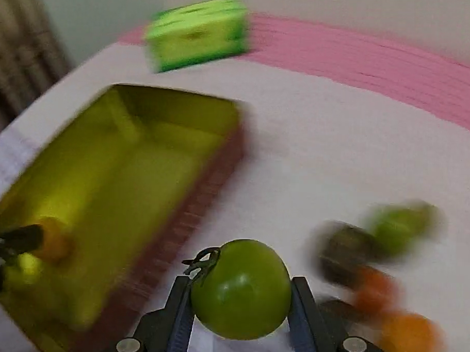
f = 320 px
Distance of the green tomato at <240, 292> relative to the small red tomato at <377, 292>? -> 108 mm
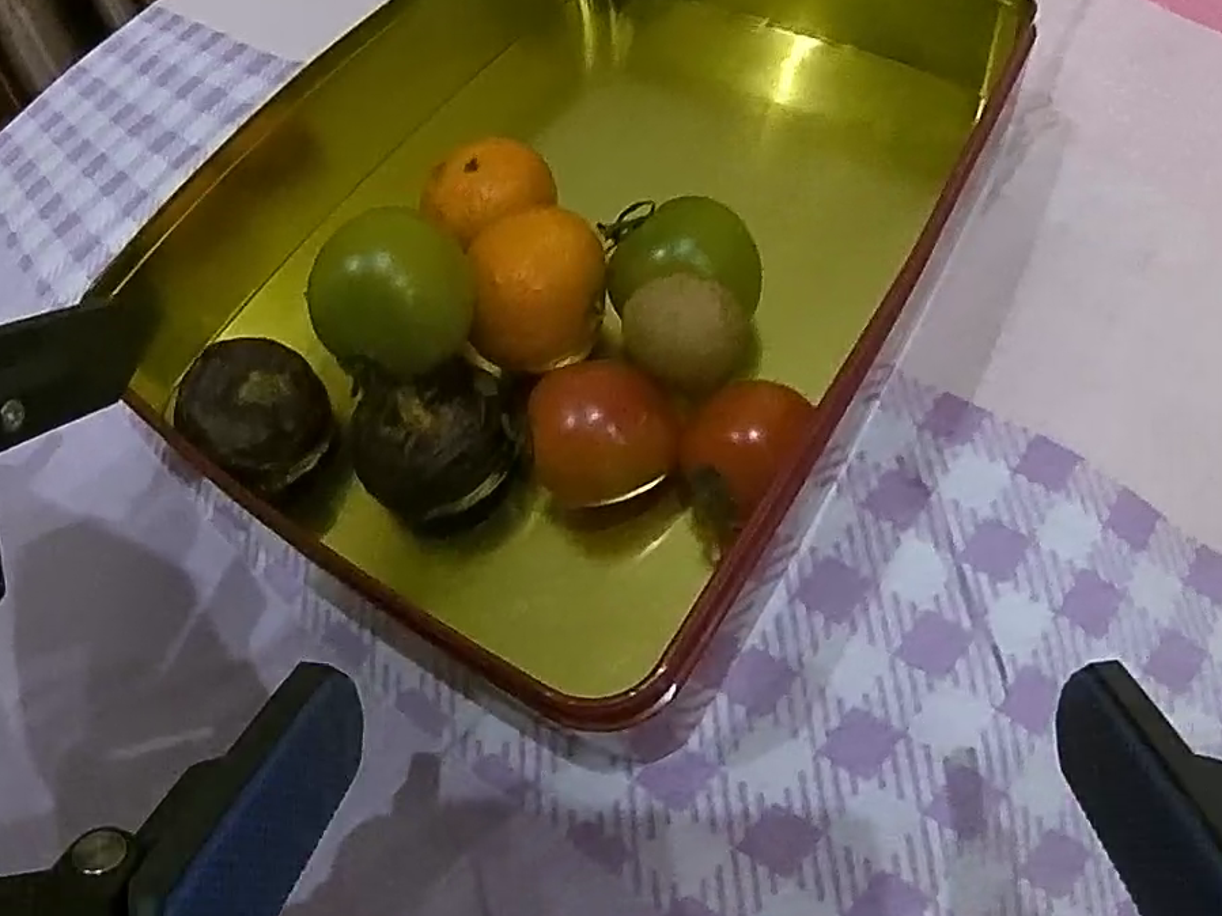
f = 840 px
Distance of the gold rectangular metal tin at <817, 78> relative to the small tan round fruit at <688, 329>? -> 140 mm
